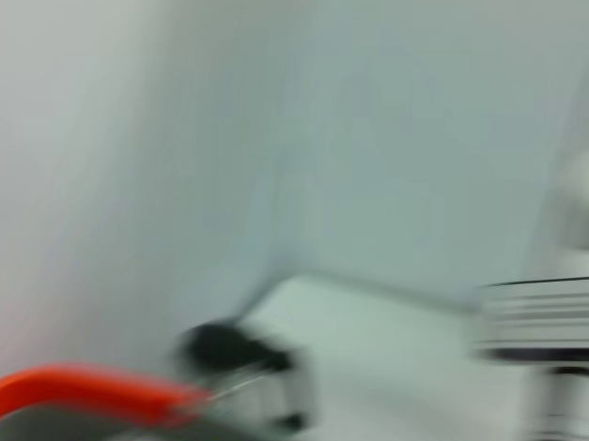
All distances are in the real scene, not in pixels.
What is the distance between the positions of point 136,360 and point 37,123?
279 millimetres

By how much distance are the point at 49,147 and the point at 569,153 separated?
2.009ft

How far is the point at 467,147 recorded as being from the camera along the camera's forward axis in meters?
0.774

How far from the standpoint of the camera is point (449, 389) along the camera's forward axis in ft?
2.279

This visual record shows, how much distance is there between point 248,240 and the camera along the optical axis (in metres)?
0.804

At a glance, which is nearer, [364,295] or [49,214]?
[49,214]

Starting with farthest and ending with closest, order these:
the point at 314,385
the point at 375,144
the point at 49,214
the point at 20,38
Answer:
the point at 375,144, the point at 314,385, the point at 49,214, the point at 20,38

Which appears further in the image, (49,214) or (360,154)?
(360,154)

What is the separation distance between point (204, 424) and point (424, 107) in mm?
550

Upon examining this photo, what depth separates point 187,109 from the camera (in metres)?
0.575

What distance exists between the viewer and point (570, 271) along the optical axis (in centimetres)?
78.4

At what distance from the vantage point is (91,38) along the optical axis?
1.402 ft

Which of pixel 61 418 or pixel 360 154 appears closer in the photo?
pixel 61 418

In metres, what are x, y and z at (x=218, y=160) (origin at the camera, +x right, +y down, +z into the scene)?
(-0.088, -0.069, 0.664)

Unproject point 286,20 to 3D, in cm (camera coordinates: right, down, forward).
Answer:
(-1.0, -26.4, 76.1)

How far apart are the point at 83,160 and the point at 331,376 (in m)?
0.411

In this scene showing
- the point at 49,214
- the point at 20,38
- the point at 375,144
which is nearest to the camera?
the point at 20,38

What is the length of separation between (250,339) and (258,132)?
0.302 meters

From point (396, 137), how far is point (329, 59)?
14.3 centimetres

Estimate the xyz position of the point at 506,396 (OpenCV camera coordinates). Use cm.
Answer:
(25.3, 21.1, 69.0)

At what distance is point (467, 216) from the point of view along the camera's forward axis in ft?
2.647

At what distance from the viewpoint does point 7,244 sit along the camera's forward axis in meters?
0.397

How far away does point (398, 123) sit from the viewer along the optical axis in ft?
2.608
